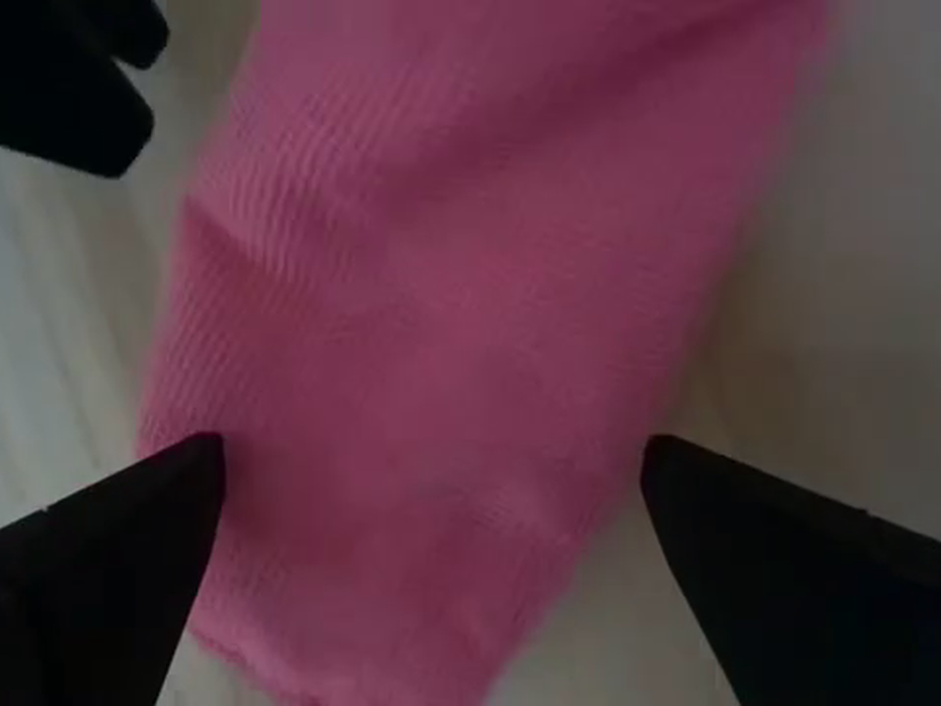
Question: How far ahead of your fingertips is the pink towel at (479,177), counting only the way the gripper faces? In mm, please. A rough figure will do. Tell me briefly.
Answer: Roughly 25mm.

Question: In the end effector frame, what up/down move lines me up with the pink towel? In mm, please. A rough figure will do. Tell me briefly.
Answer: 47mm up relative to the gripper axis.

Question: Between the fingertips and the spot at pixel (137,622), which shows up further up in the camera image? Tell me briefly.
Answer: In the camera image, the fingertips appear further up.

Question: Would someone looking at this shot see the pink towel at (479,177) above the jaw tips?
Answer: Yes.

